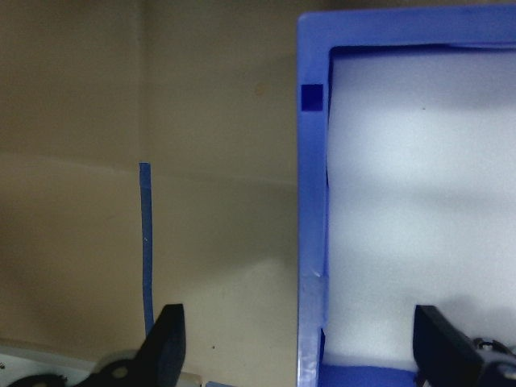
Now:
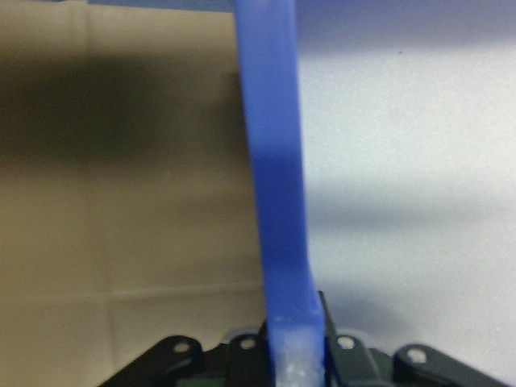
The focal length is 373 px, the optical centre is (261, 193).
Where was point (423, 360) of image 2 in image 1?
on the gripper
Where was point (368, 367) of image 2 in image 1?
on the gripper
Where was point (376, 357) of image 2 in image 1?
on the gripper
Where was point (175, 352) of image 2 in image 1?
on the gripper
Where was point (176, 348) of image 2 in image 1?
on the gripper
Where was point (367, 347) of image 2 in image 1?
on the gripper
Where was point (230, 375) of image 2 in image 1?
on the gripper
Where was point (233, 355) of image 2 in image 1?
on the gripper
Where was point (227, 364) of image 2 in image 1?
on the gripper
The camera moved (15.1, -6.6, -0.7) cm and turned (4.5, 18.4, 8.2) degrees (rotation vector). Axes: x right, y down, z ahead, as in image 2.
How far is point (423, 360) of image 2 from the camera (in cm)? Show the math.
Match in image 1: it moves with the camera, so can't triangulate
Depth by eye ≈ 10.2 cm
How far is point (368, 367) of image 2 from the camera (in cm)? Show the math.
Match in image 1: it moves with the camera, so can't triangulate
Depth by eye ≈ 10.2 cm
